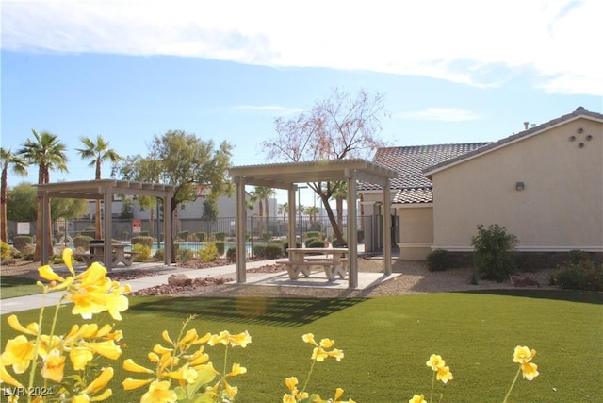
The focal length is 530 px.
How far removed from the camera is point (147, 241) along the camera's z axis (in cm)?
3494

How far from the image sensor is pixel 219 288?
14.0 metres

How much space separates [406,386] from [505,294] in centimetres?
717

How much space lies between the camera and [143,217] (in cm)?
6888

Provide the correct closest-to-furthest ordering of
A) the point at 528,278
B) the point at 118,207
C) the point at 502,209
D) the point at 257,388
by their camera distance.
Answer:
the point at 257,388, the point at 528,278, the point at 502,209, the point at 118,207

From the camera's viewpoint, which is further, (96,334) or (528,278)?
(528,278)

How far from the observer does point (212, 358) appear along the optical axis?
6633 millimetres

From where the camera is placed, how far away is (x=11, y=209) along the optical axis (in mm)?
48531

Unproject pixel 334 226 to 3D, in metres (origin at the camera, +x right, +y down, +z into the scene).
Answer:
(1.66, 1.22, 26.36)

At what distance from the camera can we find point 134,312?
10516 mm

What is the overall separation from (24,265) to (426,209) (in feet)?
56.6

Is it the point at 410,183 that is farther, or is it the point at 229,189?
the point at 229,189

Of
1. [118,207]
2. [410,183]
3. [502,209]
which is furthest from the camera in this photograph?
[118,207]

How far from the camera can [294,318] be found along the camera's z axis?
950cm

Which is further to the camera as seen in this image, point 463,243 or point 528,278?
point 463,243

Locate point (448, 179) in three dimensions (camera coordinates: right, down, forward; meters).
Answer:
(4.90, -0.73, 17.78)

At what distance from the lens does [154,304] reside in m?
11.6

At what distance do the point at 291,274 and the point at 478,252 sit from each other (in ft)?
17.4

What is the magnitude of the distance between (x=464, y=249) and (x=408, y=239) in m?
3.17

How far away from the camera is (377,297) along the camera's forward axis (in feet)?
38.6

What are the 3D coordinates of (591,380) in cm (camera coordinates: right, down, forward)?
(299, 185, 549)

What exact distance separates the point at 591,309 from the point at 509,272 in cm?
497

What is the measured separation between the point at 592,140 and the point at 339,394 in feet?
54.2
